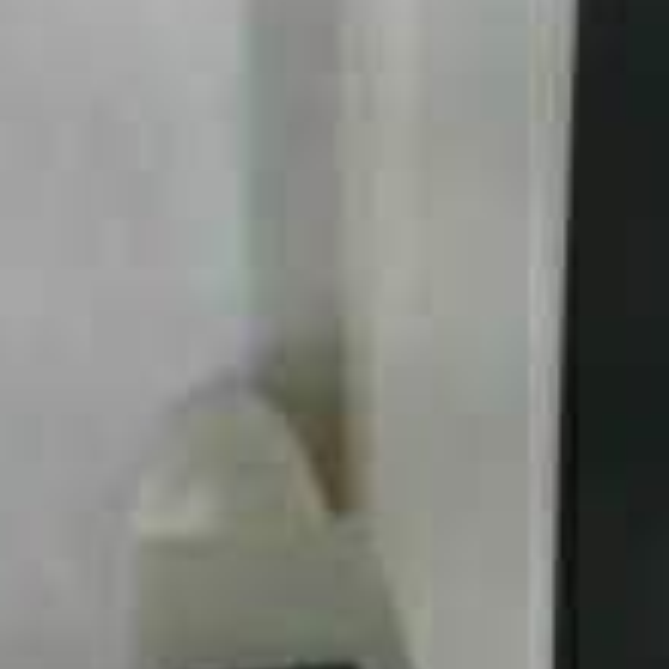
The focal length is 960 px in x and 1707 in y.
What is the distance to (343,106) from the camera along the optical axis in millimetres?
153

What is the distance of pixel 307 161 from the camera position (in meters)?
0.15

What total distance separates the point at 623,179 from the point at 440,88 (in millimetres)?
50

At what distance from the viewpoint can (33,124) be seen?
145 millimetres

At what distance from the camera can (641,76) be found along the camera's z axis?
166 mm

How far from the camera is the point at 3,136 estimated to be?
144 millimetres

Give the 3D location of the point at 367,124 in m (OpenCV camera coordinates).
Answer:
(0.005, -0.016, 0.135)

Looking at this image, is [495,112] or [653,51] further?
[653,51]

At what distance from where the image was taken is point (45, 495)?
0.15m

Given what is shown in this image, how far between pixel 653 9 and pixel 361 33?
5.4 centimetres

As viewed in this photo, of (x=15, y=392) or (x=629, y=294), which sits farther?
(x=629, y=294)

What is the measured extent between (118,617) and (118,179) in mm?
41

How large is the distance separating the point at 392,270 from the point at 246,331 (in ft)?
0.11

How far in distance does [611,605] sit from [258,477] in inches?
2.84

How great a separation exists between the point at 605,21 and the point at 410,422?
0.184 feet

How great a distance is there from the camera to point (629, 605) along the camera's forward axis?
0.584 feet

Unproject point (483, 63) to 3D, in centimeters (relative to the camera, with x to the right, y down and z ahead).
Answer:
(2.0, -2.0, 13.2)

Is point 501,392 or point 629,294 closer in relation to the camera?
point 501,392

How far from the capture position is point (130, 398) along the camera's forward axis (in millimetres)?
153

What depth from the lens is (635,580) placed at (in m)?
0.18

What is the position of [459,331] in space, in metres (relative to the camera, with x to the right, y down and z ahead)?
(0.017, 0.000, 0.136)
